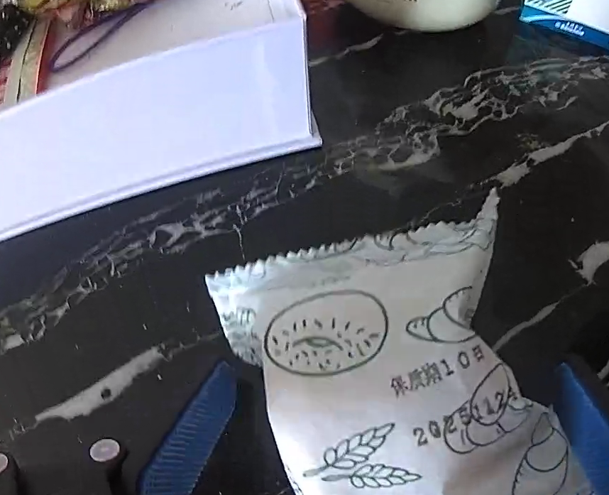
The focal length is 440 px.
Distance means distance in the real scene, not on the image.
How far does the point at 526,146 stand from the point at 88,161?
0.180m

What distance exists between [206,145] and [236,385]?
8.6 centimetres

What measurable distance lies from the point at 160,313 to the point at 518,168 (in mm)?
151

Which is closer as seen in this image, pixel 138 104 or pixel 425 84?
pixel 138 104

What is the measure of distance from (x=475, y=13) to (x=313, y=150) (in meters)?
0.118

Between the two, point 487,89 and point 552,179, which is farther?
point 487,89

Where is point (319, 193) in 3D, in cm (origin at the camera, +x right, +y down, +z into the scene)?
(0.6, -2.0, 16.5)

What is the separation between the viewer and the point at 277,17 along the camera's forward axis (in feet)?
0.650

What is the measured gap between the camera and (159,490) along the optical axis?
0.239 feet

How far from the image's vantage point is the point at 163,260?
0.514ft

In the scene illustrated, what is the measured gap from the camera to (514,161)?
16.6 cm

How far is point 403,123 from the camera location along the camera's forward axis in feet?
0.588

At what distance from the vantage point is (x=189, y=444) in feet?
0.296

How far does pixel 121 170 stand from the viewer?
0.158 m

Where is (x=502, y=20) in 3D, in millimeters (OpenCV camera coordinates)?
(113, -137, 216)

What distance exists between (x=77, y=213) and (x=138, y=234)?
34 millimetres

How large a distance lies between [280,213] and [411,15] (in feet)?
0.398

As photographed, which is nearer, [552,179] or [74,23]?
[552,179]

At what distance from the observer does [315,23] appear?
8.52 inches

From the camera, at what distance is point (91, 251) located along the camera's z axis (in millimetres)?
161

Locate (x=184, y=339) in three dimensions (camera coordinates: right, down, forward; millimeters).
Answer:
(-41, 31, 143)

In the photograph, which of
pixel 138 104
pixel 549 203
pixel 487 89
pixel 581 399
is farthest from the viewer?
pixel 487 89

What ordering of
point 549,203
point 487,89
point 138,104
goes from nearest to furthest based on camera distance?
1. point 138,104
2. point 549,203
3. point 487,89
